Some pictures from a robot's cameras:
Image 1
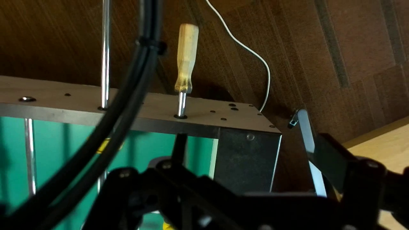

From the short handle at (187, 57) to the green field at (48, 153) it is 0.37 m.
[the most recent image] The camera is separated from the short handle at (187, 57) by 0.43 m.
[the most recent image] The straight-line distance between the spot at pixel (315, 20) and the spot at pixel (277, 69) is 0.31 m.
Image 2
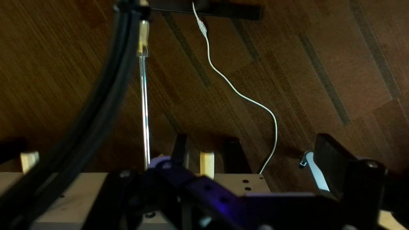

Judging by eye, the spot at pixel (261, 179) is 0.83 m from the camera.
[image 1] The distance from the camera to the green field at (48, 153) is 0.52 m.
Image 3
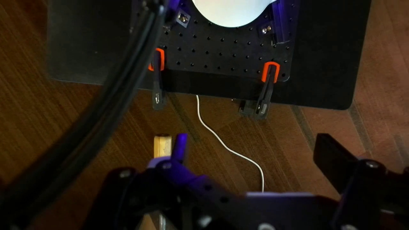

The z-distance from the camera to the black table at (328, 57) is 0.47 m.
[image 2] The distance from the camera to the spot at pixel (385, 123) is 1.44 m.
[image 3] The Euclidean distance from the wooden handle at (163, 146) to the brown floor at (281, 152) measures 1.15 m.
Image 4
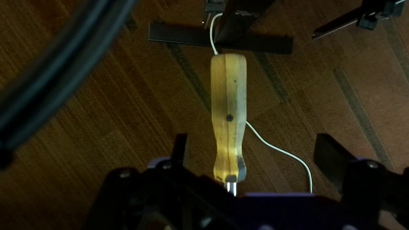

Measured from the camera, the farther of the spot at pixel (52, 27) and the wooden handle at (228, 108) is the spot at pixel (52, 27).
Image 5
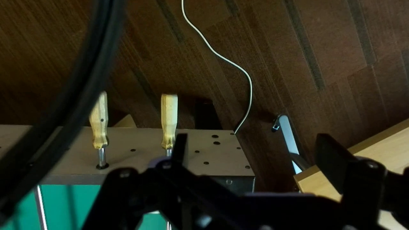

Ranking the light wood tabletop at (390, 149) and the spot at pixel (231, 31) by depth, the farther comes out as the spot at pixel (231, 31).
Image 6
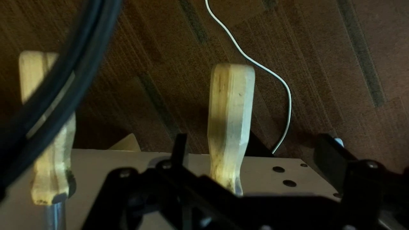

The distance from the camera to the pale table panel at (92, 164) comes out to 0.41 m.
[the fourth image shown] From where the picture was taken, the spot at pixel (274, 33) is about 1.09 m away.
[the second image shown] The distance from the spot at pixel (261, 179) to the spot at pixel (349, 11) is 1.13 m.
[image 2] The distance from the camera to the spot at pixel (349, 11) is 1.33 m.
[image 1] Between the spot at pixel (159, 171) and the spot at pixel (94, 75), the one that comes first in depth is the spot at pixel (159, 171).
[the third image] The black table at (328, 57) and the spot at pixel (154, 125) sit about 1.03 m from each other.
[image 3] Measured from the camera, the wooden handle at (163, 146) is 0.48 m away.
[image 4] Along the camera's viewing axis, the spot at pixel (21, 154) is 1.02 m out.
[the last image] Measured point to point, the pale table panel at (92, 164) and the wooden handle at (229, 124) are 0.32 m apart.
